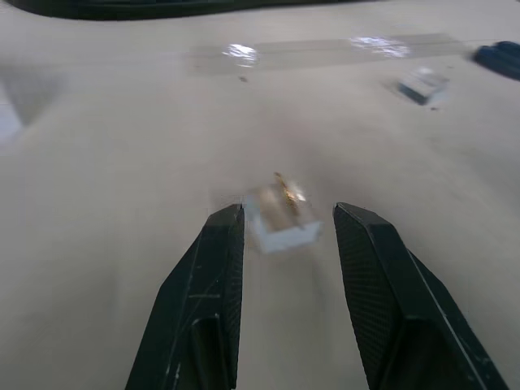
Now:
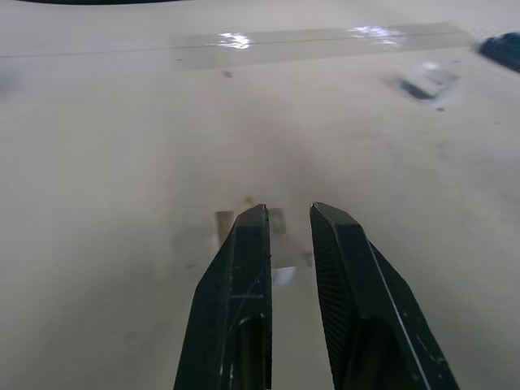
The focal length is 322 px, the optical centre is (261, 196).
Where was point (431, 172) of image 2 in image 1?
[426, 162]
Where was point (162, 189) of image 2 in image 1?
[188, 173]
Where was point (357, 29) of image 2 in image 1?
[360, 39]
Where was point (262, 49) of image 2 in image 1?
[271, 57]
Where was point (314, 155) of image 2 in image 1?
[320, 147]
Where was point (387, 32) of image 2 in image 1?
[387, 42]
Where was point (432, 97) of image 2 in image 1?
[426, 97]
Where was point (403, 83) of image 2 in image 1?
[399, 86]
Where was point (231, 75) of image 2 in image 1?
[244, 80]
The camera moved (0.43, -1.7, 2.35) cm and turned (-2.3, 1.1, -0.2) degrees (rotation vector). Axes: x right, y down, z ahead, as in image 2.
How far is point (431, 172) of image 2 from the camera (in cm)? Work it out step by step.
Match in image 1: (426, 162)
Lens distortion: small
Corrected for the turn = (426, 162) rotated by (2.3, -1.1, 0.2) degrees = (419, 150)
Disparity in y = 150 - 172 = -22 px
Pixels from centre = 150 - 196 = -46 px
Depth = (focal length × move down - pixels from centre × move ahead) / disparity = (322 × (-1.7) - (-46) × 2.35) / (-22) = (-547.4 - (-108.1)) / (-22) = -439.3 / (-22) = 20.0 cm
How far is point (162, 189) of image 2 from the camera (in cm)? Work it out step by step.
Match in image 1: (188, 173)
Lens distortion: small
Corrected for the turn = (188, 173) rotated by (2.3, -1.1, 0.2) degrees = (181, 160)
Disparity in y = 160 - 189 = -29 px
Pixels from centre = 160 - 196 = -36 px
Depth = (focal length × move down - pixels from centre × move ahead) / disparity = (322 × (-1.7) - (-36) × 2.35) / (-29) = (-547.4 - (-84.6)) / (-29) = -462.8 / (-29) = 16.0 cm
